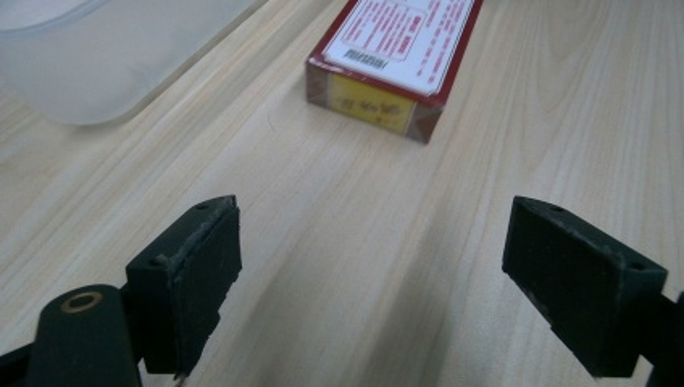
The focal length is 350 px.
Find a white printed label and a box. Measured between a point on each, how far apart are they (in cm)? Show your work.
White printed label: at (396, 41), depth: about 14.8 cm
Box: at (383, 60), depth: about 14.2 cm
Offset across the image: about 1.2 cm
Depth offset = 14.8 - 14.2 = 0.6 cm
Distance = sqrt(offset across the image^2 + depth offset^2) = sqrt(1.2^2 + 0.6^2) = 1.3 cm
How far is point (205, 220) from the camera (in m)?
0.08
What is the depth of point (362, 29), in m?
0.15
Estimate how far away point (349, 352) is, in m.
0.11
